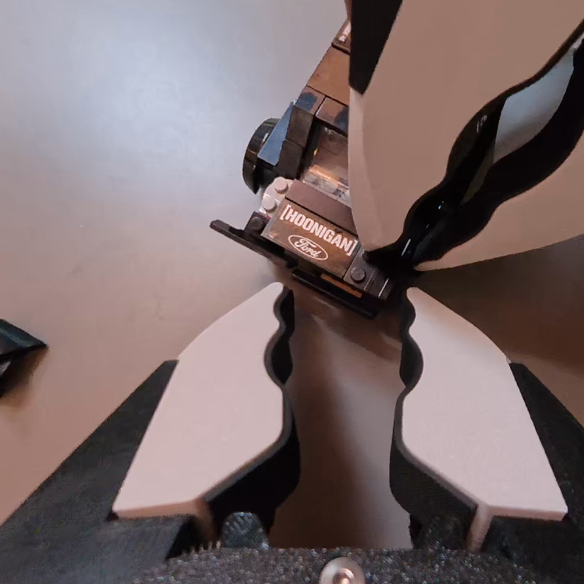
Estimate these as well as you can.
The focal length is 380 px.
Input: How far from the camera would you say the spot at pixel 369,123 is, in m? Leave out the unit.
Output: 0.08
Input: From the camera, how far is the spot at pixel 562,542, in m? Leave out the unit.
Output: 0.05
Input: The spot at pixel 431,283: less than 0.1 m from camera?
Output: No
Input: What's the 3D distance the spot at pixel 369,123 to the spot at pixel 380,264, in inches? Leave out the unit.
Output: 2
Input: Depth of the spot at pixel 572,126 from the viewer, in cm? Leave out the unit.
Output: 7
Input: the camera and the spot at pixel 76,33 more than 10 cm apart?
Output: Yes
